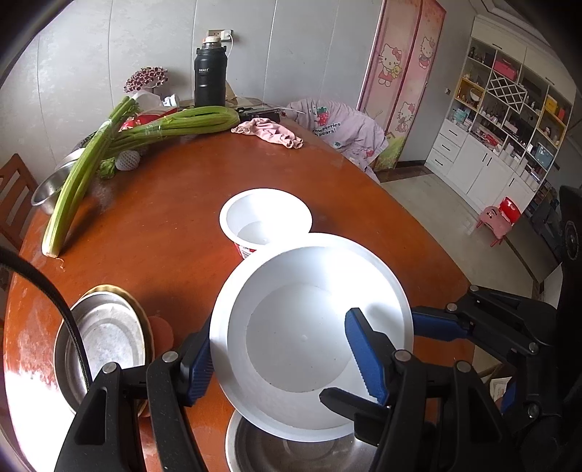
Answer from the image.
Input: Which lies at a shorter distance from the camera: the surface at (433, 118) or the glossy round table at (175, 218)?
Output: The glossy round table at (175, 218) is the nearer one.
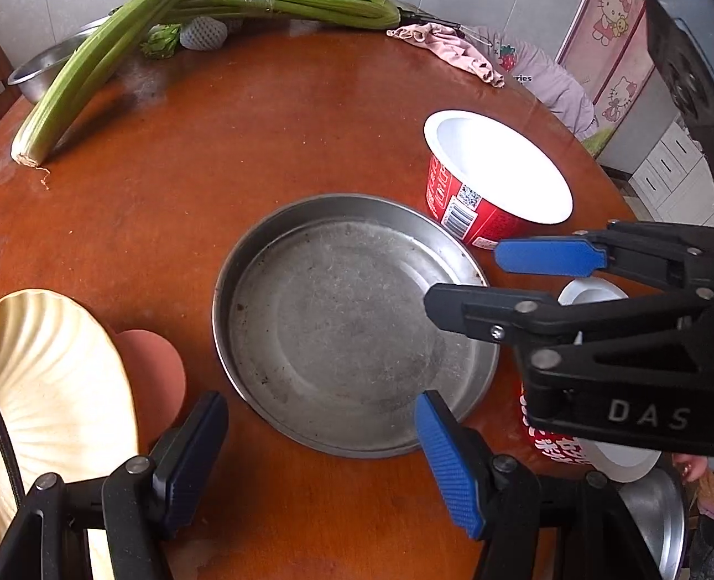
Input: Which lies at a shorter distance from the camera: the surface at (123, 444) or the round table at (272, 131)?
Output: The surface at (123, 444) is the nearer one.
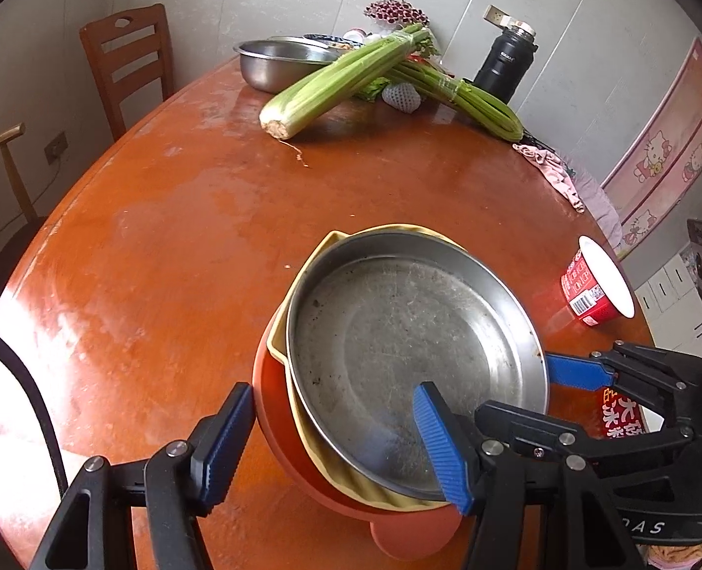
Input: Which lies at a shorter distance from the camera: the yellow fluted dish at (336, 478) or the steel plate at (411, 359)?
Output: The yellow fluted dish is the nearer one.
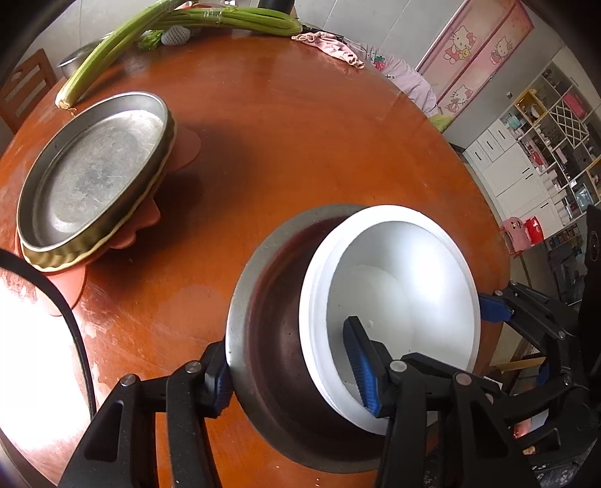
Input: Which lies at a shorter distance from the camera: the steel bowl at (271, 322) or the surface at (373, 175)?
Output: The steel bowl at (271, 322) is the nearer one.
